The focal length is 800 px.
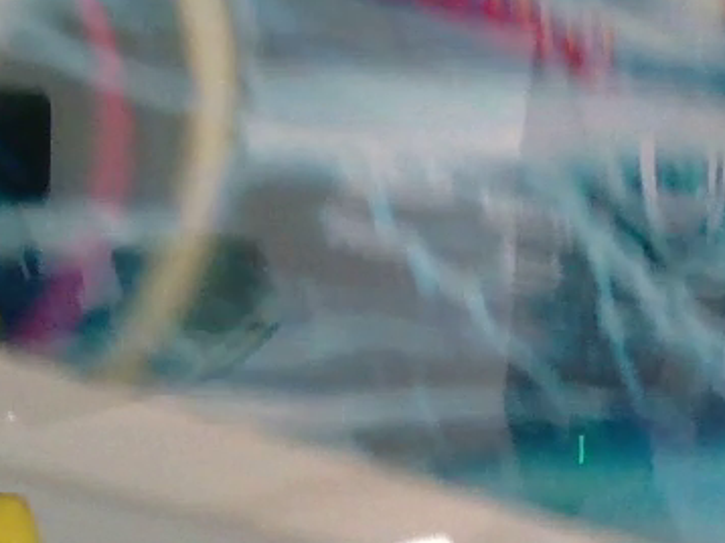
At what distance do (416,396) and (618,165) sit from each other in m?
0.086

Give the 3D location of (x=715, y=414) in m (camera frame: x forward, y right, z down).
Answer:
(0.247, 0.113, 0.046)

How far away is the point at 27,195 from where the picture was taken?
0.513 feet

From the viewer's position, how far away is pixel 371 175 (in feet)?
0.610

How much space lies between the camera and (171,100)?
0.541 ft

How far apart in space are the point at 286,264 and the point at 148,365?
0.118 ft

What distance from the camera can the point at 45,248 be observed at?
15.9cm

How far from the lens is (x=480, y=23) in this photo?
0.632 feet

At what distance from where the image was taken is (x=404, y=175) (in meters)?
0.189

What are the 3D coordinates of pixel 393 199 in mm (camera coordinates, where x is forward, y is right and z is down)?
(189, 8, -17)

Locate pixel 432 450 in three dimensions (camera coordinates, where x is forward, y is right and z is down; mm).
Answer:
(203, 18, 45)

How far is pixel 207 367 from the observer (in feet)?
0.577

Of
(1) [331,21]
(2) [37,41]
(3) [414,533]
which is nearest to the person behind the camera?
(2) [37,41]

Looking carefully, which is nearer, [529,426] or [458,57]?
[458,57]

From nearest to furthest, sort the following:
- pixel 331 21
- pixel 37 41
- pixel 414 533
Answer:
pixel 37 41 → pixel 331 21 → pixel 414 533

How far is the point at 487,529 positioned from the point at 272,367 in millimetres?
78

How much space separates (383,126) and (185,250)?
0.053 metres

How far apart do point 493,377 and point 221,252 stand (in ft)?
0.261

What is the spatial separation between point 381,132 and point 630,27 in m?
0.083

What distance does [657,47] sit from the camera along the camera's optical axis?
21.7 cm

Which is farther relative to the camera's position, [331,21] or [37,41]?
[331,21]

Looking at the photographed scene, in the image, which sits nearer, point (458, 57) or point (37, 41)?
point (37, 41)

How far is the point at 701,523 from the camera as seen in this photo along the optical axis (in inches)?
9.85
